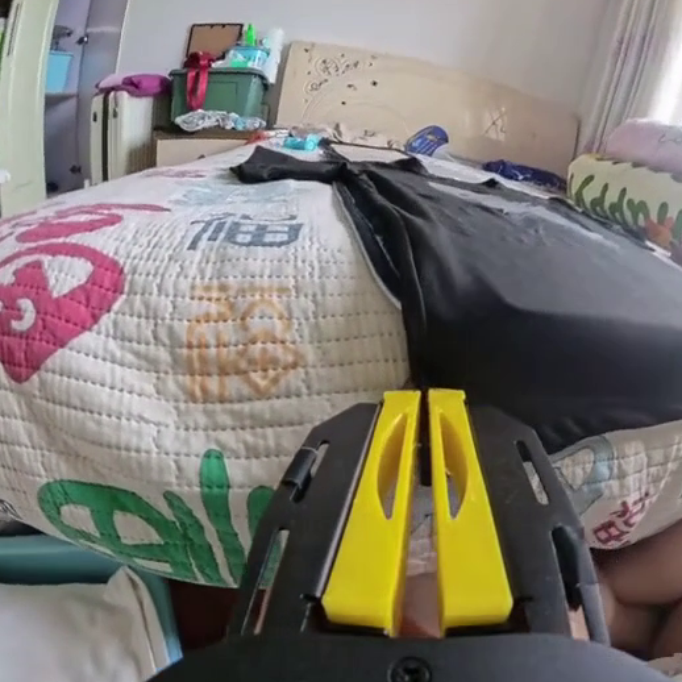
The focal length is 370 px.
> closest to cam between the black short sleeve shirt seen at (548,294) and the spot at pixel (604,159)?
The black short sleeve shirt seen at (548,294).
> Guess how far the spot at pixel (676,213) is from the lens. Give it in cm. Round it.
106 cm.
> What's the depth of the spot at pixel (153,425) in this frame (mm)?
224 mm.
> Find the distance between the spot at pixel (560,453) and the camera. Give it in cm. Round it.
26 cm.
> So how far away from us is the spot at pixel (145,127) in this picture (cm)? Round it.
232 cm.
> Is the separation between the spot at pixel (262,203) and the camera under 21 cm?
No.
